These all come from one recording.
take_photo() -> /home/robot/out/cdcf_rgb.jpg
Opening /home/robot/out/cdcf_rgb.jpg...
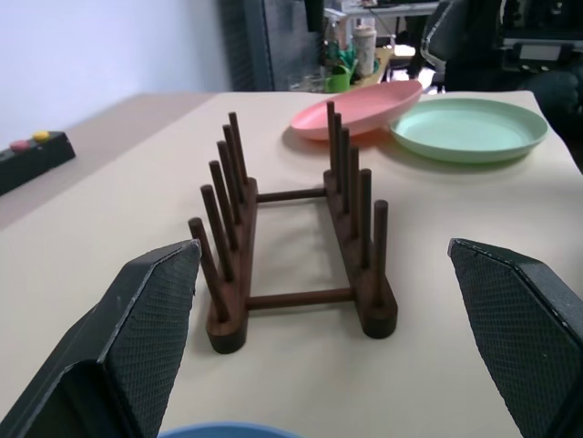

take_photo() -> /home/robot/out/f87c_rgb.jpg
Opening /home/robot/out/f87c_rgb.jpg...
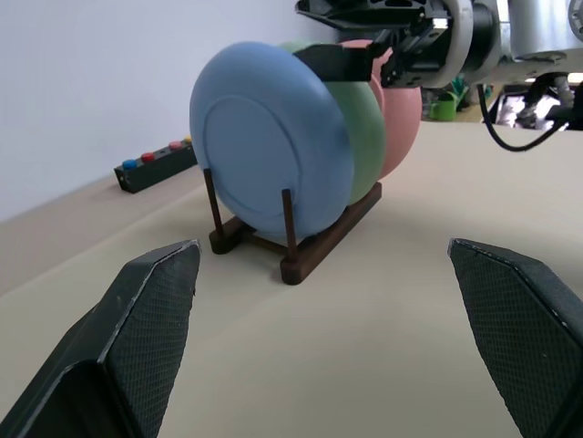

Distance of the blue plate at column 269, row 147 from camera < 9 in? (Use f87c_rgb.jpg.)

Nope

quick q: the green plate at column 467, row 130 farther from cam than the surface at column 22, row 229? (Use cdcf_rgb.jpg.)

Yep

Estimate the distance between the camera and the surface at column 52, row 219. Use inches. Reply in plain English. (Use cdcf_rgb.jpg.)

Maybe 16.0 in.

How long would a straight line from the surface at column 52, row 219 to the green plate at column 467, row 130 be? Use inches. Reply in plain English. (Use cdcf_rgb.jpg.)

My estimate is 21.3 in.

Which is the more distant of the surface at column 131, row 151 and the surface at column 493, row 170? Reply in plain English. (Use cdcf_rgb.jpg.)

My answer is the surface at column 131, row 151.

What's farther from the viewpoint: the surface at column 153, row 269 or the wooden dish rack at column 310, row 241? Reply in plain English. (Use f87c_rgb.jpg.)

The wooden dish rack at column 310, row 241 is further.

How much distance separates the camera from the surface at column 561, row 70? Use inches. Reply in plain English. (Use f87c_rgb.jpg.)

I'd estimate 10.4 in.

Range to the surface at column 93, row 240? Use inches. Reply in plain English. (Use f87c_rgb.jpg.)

That's 18.3 in.

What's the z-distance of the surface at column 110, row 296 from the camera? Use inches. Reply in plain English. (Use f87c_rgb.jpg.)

I'd say 2.6 in.

